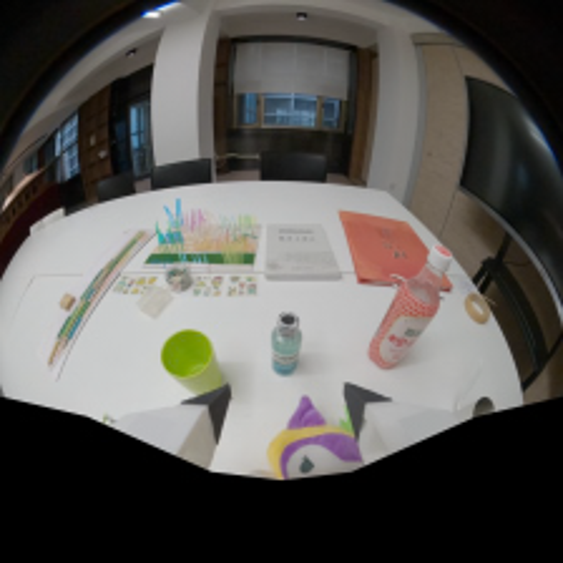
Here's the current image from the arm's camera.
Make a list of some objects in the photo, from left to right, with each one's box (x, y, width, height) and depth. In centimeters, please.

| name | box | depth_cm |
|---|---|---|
| black chair | [98, 171, 38, 33] | 136.0 |
| sticker sheet | [113, 276, 45, 21] | 45.7 |
| black chair | [151, 158, 60, 33] | 127.2 |
| green plastic cup | [161, 329, 63, 66] | 30.1 |
| small glass jar | [166, 264, 28, 28] | 43.6 |
| sticker sheet | [194, 274, 62, 23] | 47.2 |
| black chair | [261, 151, 66, 32] | 144.3 |
| gray book | [264, 224, 78, 55] | 55.1 |
| purple plush toy | [266, 397, 96, 83] | 17.7 |
| small blue glass bottle | [271, 312, 31, 62] | 25.2 |
| orange paper folder | [339, 211, 91, 73] | 57.9 |
| pink bottle | [369, 244, 83, 125] | 23.1 |

